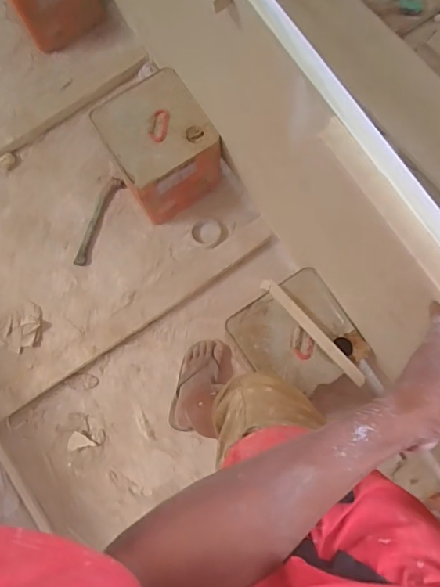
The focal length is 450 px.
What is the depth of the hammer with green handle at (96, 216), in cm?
125.1
